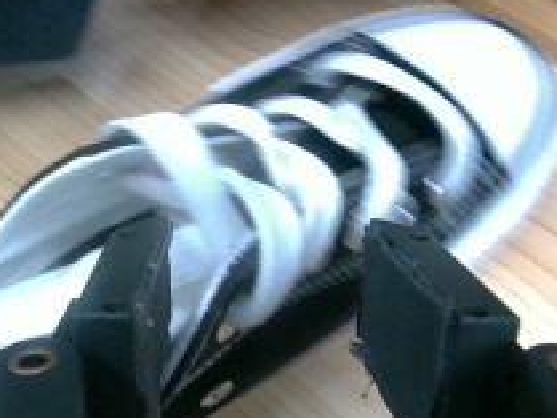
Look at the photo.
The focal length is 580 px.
pixel (14, 78) depth value (metres): 0.203
pixel (129, 256) depth value (metres): 0.086
Euclidean distance pixel (523, 14) to pixel (3, 395) (metres): 0.254
pixel (430, 344) z distance from camera (metres): 0.078
camera-to-pixel (3, 395) distance (metres): 0.059
